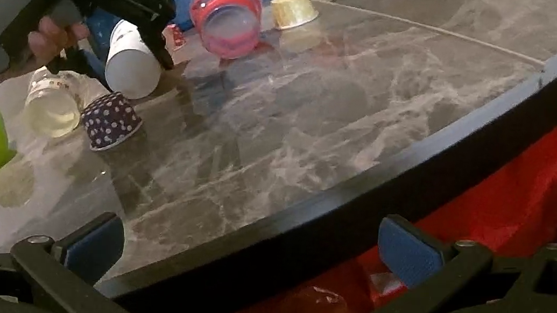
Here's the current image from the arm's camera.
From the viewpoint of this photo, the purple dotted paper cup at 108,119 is 29 cm away.
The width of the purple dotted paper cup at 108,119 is 4 cm.
